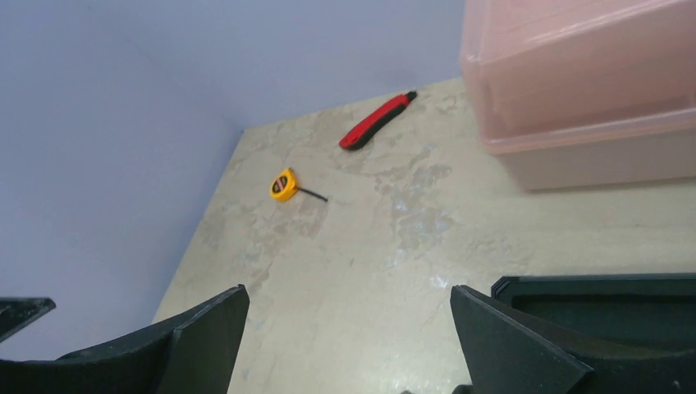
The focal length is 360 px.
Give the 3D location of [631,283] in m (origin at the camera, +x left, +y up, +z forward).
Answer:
(-0.223, -0.066, 0.283)

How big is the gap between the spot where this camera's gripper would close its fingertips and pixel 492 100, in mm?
234

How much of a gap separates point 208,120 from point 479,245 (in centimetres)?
73.7

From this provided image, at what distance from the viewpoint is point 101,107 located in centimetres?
70.3

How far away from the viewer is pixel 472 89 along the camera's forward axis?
0.993ft

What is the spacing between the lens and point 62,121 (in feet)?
2.147

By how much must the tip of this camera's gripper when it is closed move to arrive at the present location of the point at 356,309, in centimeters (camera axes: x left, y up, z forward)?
(-0.5, -10.9, 33.3)

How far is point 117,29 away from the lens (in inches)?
28.47

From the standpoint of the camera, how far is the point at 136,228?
74.6 centimetres

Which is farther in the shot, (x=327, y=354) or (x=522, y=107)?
(x=327, y=354)

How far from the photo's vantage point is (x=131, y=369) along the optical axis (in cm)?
6.7

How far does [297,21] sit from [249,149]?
0.376 meters

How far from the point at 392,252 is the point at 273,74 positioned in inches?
17.68

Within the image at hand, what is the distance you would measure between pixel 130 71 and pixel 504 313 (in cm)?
88.6

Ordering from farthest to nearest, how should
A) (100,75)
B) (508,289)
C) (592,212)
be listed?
(100,75) > (592,212) > (508,289)

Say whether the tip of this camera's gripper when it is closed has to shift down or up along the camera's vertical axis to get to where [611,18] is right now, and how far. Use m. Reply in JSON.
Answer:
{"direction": "up", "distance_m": 0.154}

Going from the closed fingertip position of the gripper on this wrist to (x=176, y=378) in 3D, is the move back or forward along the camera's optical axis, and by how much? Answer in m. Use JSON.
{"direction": "back", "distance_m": 0.062}

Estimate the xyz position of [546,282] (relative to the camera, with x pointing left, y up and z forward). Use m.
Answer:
(-0.173, -0.073, 0.318)

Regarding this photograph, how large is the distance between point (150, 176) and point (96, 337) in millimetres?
334

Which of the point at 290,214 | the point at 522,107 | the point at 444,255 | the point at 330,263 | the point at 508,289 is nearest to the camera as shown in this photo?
the point at 522,107

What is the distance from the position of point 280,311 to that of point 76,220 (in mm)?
444

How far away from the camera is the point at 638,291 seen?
0.278m

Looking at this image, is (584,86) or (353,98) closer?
(584,86)

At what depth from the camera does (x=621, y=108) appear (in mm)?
275

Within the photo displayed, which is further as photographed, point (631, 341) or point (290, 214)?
point (290, 214)

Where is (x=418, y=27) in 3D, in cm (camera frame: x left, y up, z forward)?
(-9.6, 25.8, 52.5)

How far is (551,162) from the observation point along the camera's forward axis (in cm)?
34.6
